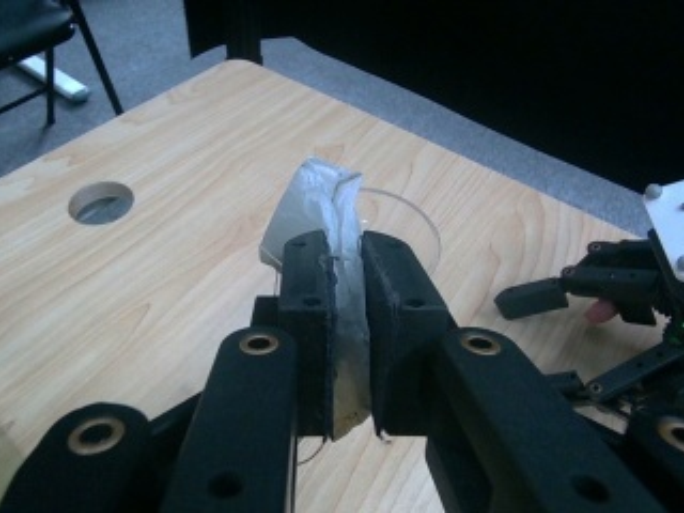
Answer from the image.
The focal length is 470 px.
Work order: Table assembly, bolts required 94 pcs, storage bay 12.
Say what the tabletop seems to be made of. Wood or wood laminate
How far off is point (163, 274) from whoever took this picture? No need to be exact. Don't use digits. thirty-one centimetres
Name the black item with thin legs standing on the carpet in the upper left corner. A chair
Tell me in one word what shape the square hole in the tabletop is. Round
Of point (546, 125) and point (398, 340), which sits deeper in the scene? point (546, 125)
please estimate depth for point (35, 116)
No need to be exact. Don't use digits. one hundred thirty-six centimetres
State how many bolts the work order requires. 94 pcs
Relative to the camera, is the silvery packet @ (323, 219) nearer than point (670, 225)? yep
